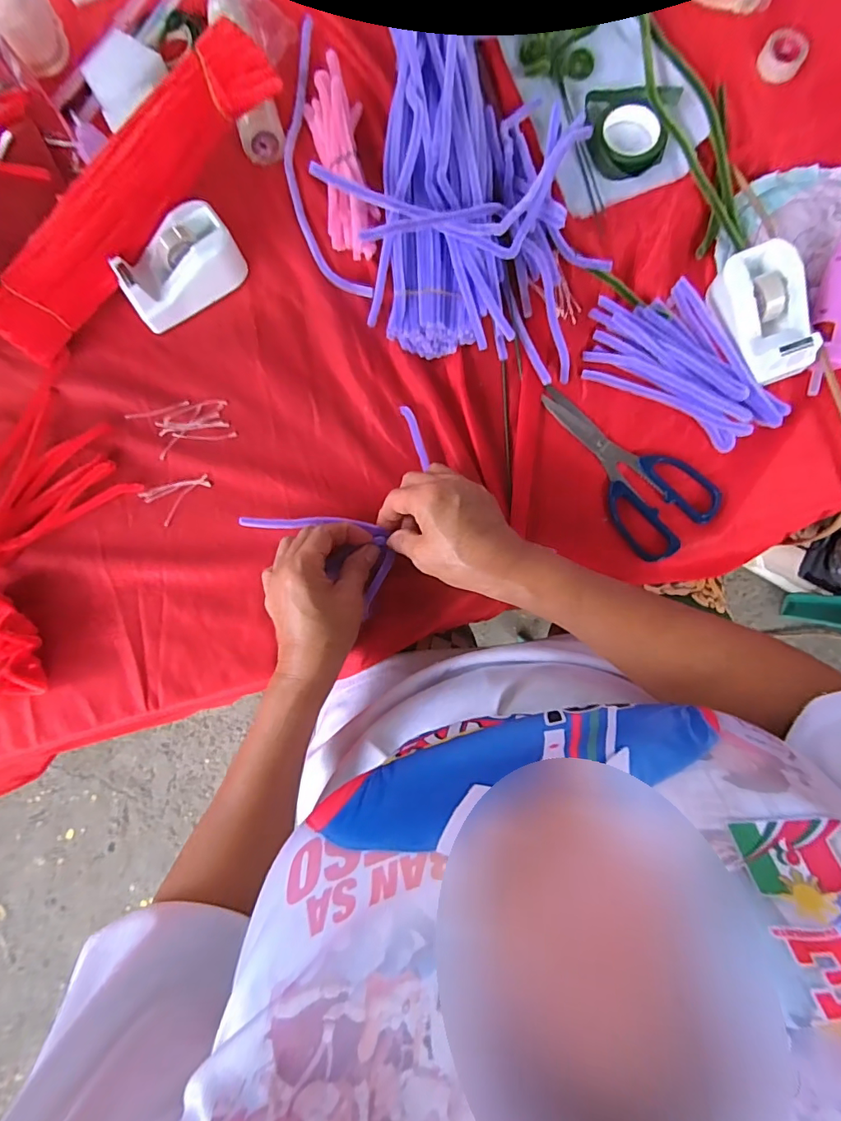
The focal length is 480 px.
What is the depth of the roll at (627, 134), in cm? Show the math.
Edges: (585, 100), (679, 100)
Physical size ≈ 8.2 cm
Apparent size = 679 - 585 = 94 px
Depth = focal length · physical size / apparent size = 480 · 8.2 / 94 = 41.9 cm
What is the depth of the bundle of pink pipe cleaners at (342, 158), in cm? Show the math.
Edges: (329, 49), (366, 260)
Physical size ≈ 18.7 cm
Apparent size = √((366 - 329)² + (260 - 49)²) = 214 px
Depth = focal length · physical size / apparent size = 480 · 18.7 / 214 = 41.9 cm
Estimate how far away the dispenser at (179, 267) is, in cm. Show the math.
Edges: (127, 300), (230, 232)
Physical size ≈ 10.4 cm
Apparent size = √((230 - 127)² + (300 - 232)²) = 123 px
Depth = focal length · physical size / apparent size = 480 · 10.4 / 123 = 40.6 cm
